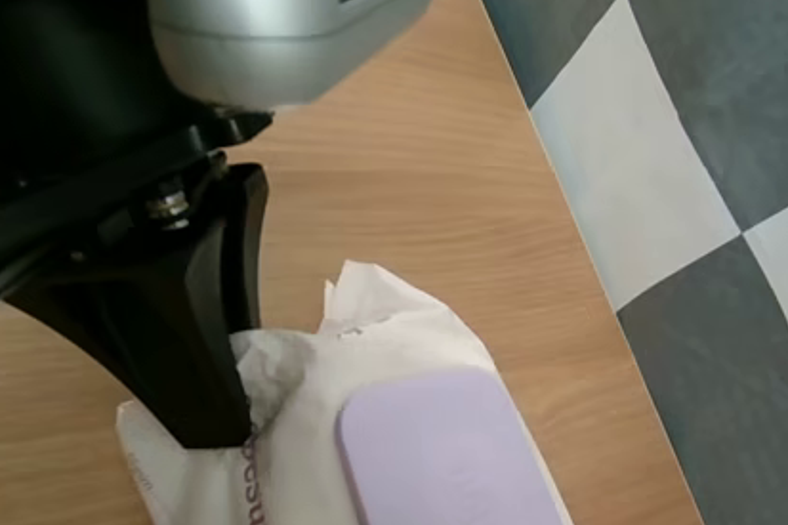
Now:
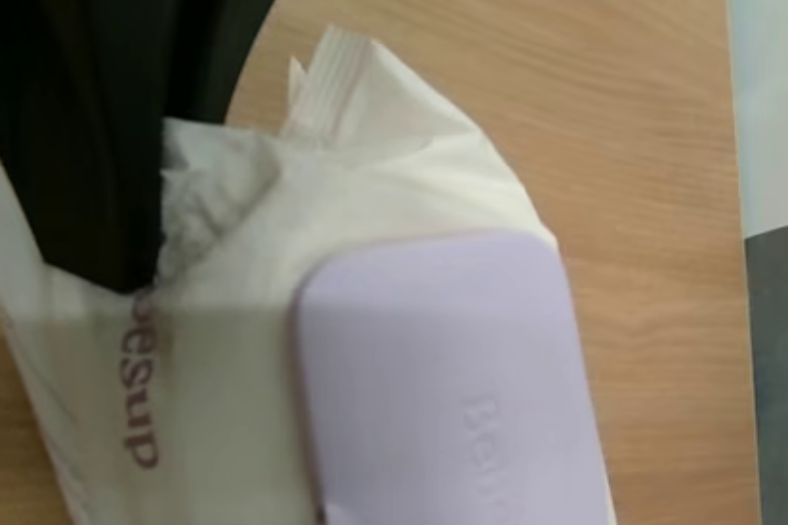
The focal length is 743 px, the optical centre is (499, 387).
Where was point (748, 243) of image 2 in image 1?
[620, 315]
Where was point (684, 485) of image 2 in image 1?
out of view
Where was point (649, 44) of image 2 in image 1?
[482, 192]
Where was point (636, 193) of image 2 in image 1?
[508, 309]
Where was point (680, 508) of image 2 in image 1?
out of view
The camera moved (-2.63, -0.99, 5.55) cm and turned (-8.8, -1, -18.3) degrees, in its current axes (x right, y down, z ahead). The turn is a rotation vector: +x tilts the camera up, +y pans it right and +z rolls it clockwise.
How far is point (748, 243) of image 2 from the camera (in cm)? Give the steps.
Match in image 1: (620, 315)
Lens distortion: small
Without the rotation = (620, 315) rotated by (8.8, 1, 18.3) degrees = (671, 244)
Shift in x = 671 - 748 = -77 px
Pixels from centre = 671 - 499 = 172 px
Depth = (focal length · move right - pixels from centre · move ahead) / shift = (743 · (-2.63) - 172 · 5.55) / (-77) = (-1954.09 - 954.6) / (-77) = -2908.69 / (-77) = 37.8 cm
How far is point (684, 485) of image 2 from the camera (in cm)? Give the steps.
Match in image 1: out of view, so can't triangulate
Depth by eye ≈ 32.2 cm
